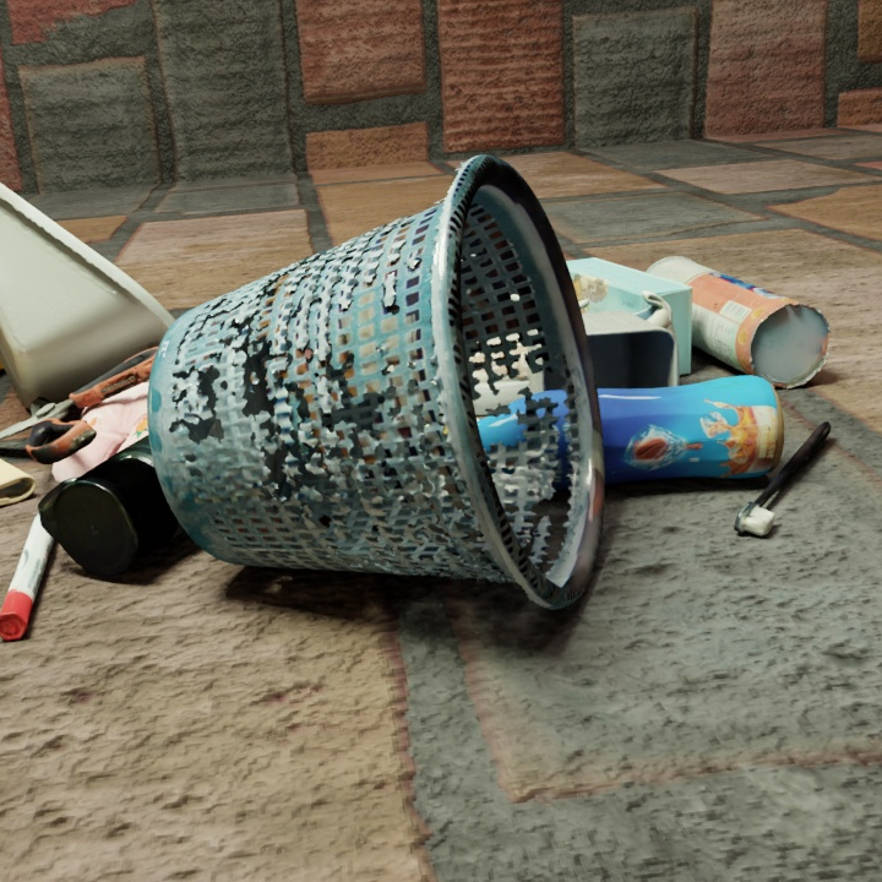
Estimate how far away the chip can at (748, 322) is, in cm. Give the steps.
Opposite edges: (646, 270), (827, 346)
Real size across the line of sight ≈ 16.8 cm
Apparent size = sqrt((827 - 646)^2 + (346 - 270)^2) = 196 px
Focal length ≈ 1120 px
Depth = focal length * real size / apparent size = 1120 * 16.8 / 196 = 96.0 cm
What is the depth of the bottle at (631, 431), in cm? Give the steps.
Opposite edges: (481, 436), (783, 427)
Real size across the line of sight ≈ 19.0 cm
Apparent size = sqrt((783 - 481)^2 + (436 - 427)^2) = 302 px
Depth = focal length * real size / apparent size = 1120 * 19.0 / 302 = 70.5 cm
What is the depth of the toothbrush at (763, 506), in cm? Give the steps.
Opposite edges: (824, 422), (751, 536)
Real size across the line of sight ≈ 8.4 cm
Apparent size = sqrt((824 - 751)^2 + (536 - 422)^2) = 135 px
Depth = focal length * real size / apparent size = 1120 * 8.4 / 135 = 69.7 cm
